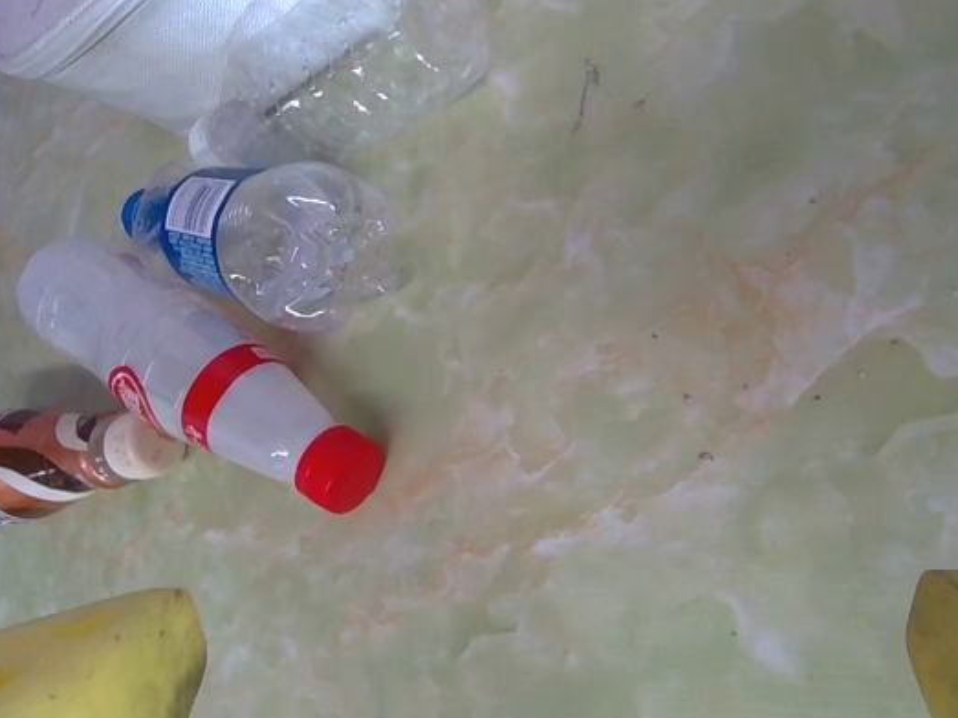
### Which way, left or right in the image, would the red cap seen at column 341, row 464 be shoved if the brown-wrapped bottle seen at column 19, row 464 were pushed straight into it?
right

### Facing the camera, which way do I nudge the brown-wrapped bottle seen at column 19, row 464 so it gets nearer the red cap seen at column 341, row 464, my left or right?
left

